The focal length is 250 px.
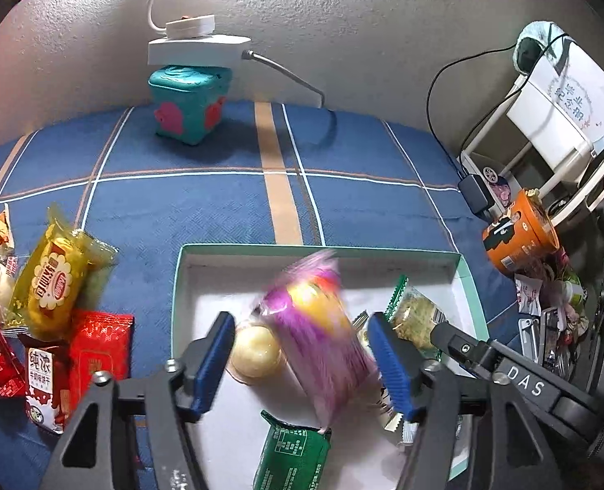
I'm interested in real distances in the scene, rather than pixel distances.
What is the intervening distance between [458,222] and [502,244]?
84 mm

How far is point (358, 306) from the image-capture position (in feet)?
0.707

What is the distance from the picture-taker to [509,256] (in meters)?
0.295

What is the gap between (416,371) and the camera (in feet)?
0.233

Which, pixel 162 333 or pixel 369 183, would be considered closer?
pixel 162 333

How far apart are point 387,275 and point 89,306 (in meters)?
0.274

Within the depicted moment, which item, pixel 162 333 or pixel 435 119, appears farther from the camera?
pixel 435 119

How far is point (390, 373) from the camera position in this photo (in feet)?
0.266

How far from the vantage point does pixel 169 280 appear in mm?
181

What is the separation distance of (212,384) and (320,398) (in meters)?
0.080

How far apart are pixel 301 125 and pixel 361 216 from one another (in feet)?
0.549

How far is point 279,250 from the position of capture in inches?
7.62

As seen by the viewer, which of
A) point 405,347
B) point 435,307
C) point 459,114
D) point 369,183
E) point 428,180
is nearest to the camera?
point 405,347

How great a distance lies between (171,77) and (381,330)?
28.4 cm

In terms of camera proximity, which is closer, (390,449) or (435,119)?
(390,449)

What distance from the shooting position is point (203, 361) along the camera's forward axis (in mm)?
75

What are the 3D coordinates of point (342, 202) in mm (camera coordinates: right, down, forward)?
(45, -47, 274)

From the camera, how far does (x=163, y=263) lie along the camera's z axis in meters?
0.185

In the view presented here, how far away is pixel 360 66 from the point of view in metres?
0.319

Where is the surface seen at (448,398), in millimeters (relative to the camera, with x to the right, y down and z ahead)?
(44, 45, 56)

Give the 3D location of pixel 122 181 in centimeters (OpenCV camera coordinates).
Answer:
(-18.7, -6.8, 20.9)

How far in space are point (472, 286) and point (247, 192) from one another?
0.873ft

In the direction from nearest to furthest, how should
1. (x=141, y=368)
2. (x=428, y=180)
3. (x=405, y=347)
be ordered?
(x=405, y=347), (x=141, y=368), (x=428, y=180)
